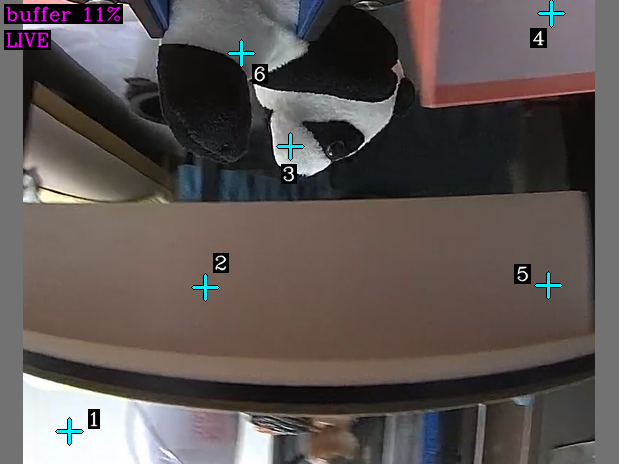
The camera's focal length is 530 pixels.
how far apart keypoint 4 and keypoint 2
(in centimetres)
About 39.1 centimetres
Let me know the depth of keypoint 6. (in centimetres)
About 13.3 centimetres
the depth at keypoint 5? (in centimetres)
About 49.5 centimetres
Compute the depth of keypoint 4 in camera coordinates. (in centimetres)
About 33.7 centimetres
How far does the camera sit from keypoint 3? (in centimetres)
About 16.6 centimetres
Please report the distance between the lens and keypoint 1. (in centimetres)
About 230.1 centimetres
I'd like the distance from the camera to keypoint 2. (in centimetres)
About 50.8 centimetres
